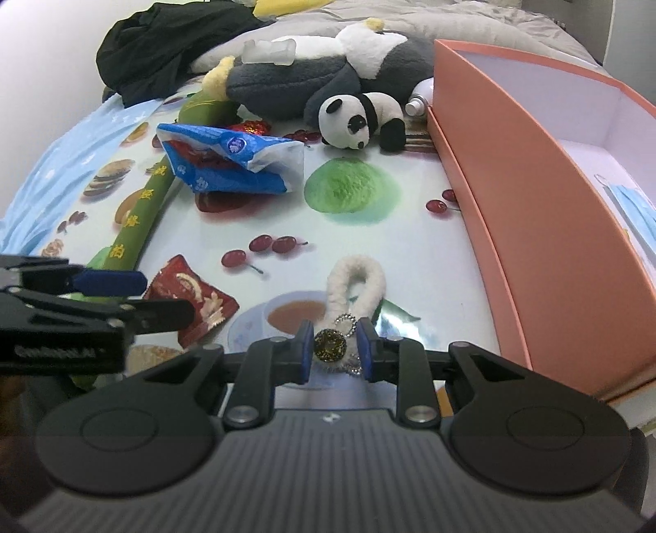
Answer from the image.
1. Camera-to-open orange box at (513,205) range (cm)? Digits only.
15.3
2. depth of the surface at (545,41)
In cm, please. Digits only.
65.0
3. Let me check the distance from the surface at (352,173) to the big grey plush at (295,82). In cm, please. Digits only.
13.7
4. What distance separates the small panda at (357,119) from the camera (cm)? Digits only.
28.7
